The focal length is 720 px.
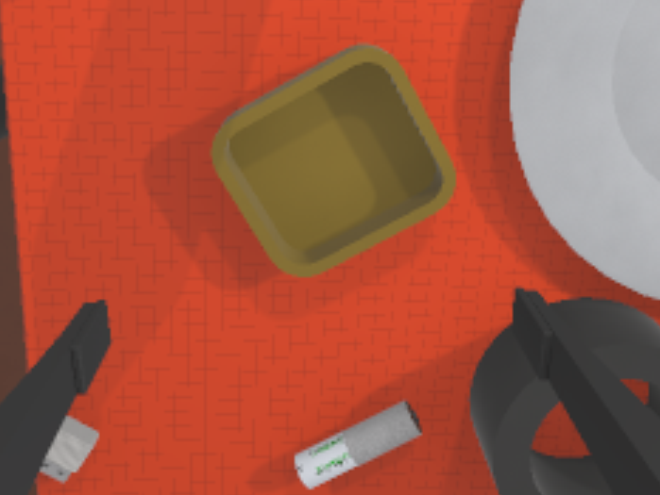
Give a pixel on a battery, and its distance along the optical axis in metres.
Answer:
[358,445], 0.371 metres

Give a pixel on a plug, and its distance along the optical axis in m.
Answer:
(69,448), 0.372 m

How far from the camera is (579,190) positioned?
332mm

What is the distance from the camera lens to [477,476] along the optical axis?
15.76 inches

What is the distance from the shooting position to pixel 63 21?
30.8 cm

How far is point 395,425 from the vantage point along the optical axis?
368 millimetres

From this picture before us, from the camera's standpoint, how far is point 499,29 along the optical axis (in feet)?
1.038

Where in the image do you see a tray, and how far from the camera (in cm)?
[332, 162], 33.2 cm
